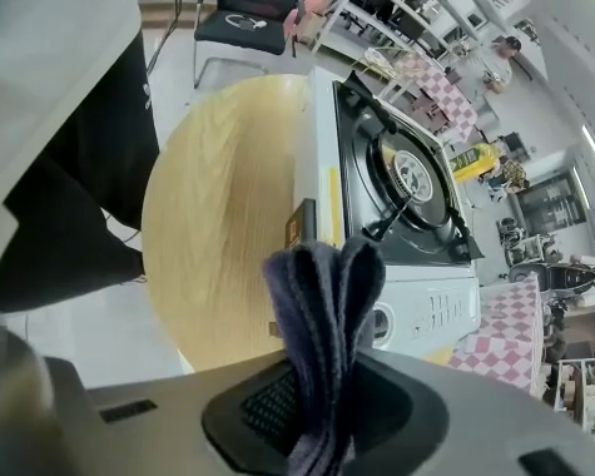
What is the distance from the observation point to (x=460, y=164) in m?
0.29

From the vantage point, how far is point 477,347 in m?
0.56

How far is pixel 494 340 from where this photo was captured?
0.51 meters

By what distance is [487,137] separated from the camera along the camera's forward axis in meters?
3.49

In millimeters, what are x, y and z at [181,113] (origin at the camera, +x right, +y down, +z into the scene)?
(-725, -755, 976)

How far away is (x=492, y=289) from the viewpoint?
962mm

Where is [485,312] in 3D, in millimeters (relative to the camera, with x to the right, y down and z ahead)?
(1120, 442, 747)

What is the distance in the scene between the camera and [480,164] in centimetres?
25.6

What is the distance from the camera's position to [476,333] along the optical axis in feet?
1.97

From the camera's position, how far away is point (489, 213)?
8.242 ft

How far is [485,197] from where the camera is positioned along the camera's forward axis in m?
2.65
